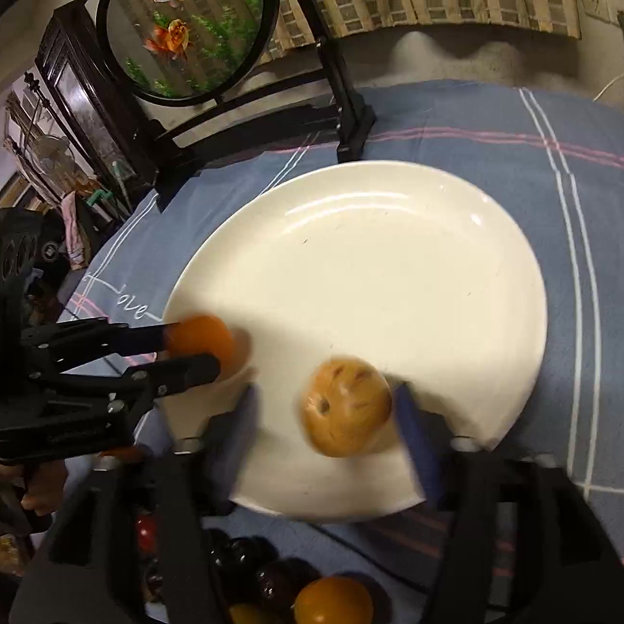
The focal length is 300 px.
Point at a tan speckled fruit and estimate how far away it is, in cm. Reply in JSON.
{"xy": [345, 403], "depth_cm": 10.0}
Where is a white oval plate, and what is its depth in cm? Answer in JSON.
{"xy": [393, 265], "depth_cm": 19.4}
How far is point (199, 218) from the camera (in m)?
0.339
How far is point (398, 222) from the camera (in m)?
0.208
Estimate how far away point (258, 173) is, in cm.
35.4
